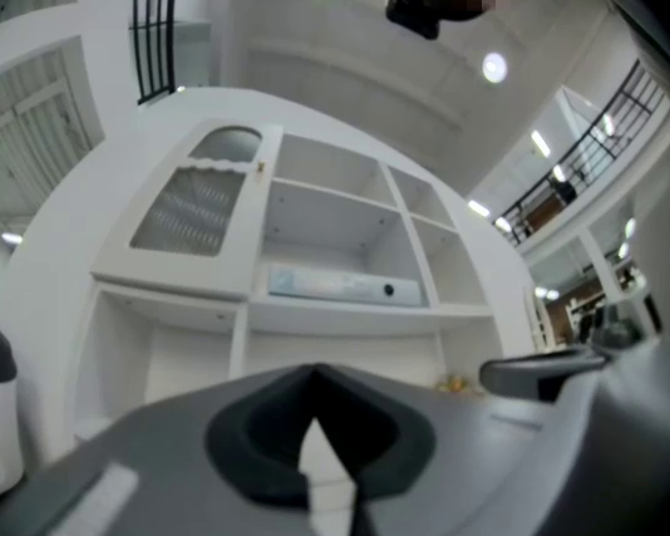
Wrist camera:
farther from viewpoint the surface at (333, 97) vs the door at pixel (195, 212): the surface at (333, 97)
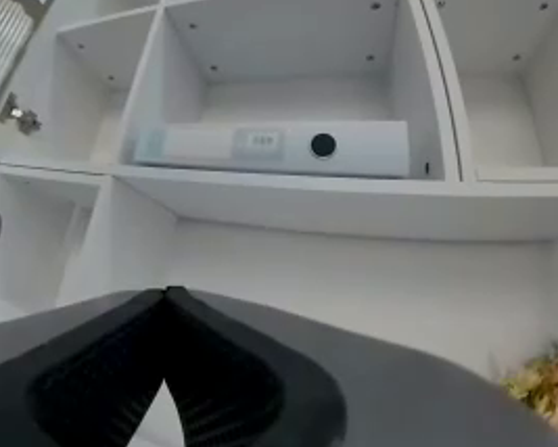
farther from viewpoint the surface at (3, 280) vs the surface at (47, 283): the surface at (47, 283)
